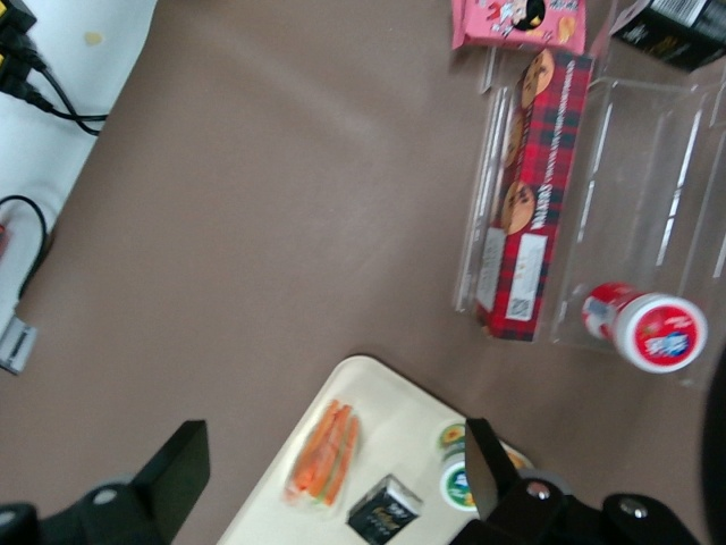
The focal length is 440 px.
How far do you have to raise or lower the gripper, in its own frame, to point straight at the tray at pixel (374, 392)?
Go 131mm down.
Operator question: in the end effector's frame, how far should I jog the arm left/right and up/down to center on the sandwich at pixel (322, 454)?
You'd move 38mm to the left and 170mm down.
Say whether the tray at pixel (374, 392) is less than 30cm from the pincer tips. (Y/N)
N
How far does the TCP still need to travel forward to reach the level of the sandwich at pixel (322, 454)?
The sandwich at pixel (322, 454): 274mm.
